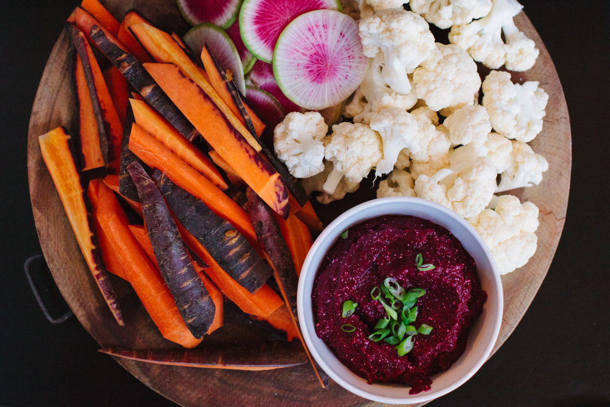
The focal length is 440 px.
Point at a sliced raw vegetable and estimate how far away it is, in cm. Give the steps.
Location: (224, 357)
Edges: (101, 351), (306, 355)
Apparent size = sqrt((306 - 101)**2 + (355 - 351)**2) = 205 px
Real size ~ 12.3 cm
Distance from the camera = focal length * real size / apparent size = 440 * 12.3 / 205 = 26.4 cm
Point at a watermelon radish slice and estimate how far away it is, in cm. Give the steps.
Location: (320, 59)
Edges: (302, 106), (335, 12)
Apparent size = sqrt((335 - 302)**2 + (106 - 12)**2) = 100 px
Real size ~ 5.9 cm
Distance from the camera = focal length * real size / apparent size = 440 * 5.9 / 100 = 26.0 cm
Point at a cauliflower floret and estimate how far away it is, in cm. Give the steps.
Location: (460, 185)
Edges: (415, 191), (494, 181)
Apparent size = sqrt((494 - 415)**2 + (191 - 181)**2) = 80 px
Real size ~ 4.4 cm
Distance from the camera = focal length * real size / apparent size = 440 * 4.4 / 80 = 24.2 cm
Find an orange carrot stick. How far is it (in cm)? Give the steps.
Location: (138, 267)
Edges: (91, 182), (184, 347)
Apparent size = sqrt((184 - 91)**2 + (347 - 182)**2) = 189 px
Real size ~ 10.9 cm
Distance from the camera = focal length * real size / apparent size = 440 * 10.9 / 189 = 25.4 cm
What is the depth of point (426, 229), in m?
0.224
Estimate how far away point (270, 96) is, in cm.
27.6
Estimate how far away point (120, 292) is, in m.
0.278
